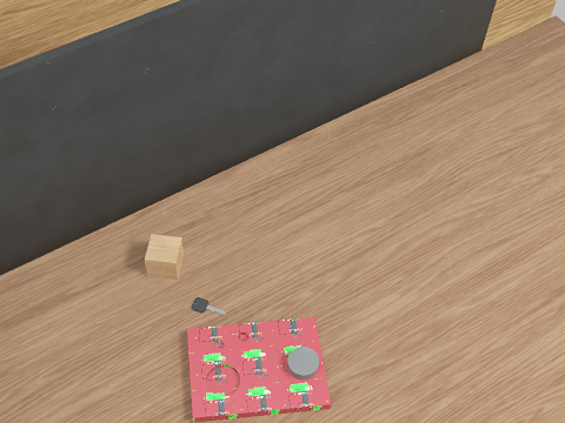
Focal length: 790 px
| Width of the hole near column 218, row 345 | 1.5 cm |
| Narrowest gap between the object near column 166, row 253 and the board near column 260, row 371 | 9.5 cm |
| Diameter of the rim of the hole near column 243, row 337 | 1.5 cm |
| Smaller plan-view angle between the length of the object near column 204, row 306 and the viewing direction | 71 degrees |
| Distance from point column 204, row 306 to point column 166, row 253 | 9.8 cm |
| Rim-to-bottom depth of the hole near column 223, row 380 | 0.7 cm |
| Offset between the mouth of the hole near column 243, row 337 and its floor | 0.6 cm |
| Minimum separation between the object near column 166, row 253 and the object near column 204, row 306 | 4.4 cm |
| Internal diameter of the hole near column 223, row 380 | 4.8 cm |
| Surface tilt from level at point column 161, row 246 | 0 degrees |
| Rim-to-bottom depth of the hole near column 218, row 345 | 0.4 cm |
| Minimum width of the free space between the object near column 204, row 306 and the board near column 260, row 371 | 2.5 cm |
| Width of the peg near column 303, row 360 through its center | 4.4 cm |
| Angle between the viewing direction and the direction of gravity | 37 degrees |
